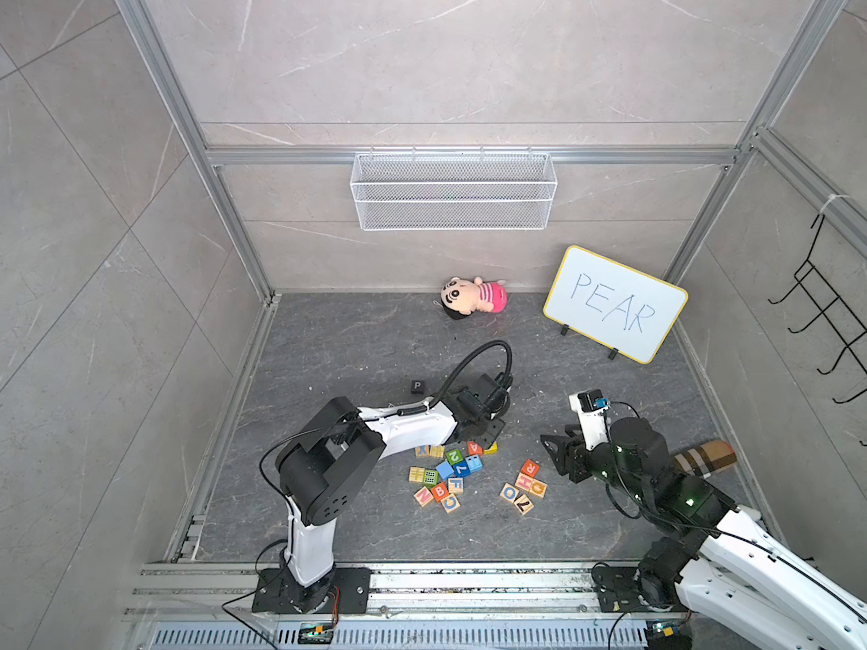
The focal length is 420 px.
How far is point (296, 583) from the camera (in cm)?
62.7
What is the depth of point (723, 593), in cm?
59.2
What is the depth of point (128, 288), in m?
0.741
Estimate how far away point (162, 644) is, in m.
0.707
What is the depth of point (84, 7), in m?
0.642
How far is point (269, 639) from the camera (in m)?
0.712
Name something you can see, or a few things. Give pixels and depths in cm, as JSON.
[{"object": "white wire mesh basket", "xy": [508, 197], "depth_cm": 95.5}, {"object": "wooden N block", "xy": [424, 496], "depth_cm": 84.9}, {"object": "wooden 7 block", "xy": [523, 504], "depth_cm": 83.7}, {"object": "whiteboard with yellow frame", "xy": [632, 311], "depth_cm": 102.5}]
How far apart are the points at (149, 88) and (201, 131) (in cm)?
11.5
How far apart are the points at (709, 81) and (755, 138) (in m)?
0.164
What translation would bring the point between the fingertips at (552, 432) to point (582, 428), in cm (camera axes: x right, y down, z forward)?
2.5, -3.0, -9.5
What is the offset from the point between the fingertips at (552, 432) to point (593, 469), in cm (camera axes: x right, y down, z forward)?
3.9, 3.2, -10.9
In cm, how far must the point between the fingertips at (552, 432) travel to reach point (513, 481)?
16.7
